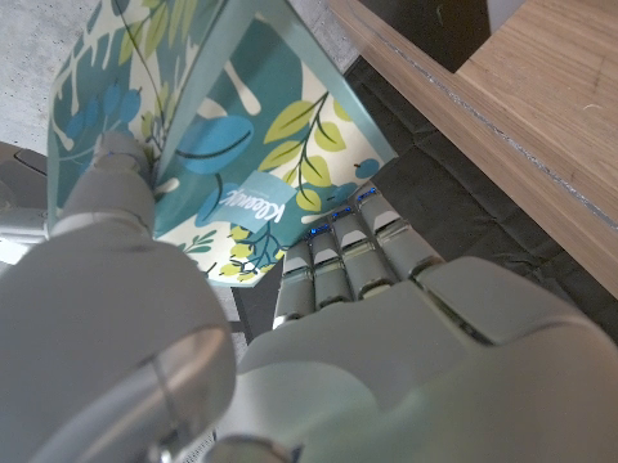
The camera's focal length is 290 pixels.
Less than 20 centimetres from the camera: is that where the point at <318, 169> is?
yes
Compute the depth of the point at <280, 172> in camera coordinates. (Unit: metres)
0.107
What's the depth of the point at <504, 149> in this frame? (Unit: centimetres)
42.9
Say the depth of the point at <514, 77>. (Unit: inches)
10.7
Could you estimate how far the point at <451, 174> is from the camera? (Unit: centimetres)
67.7
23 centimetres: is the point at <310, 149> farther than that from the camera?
no
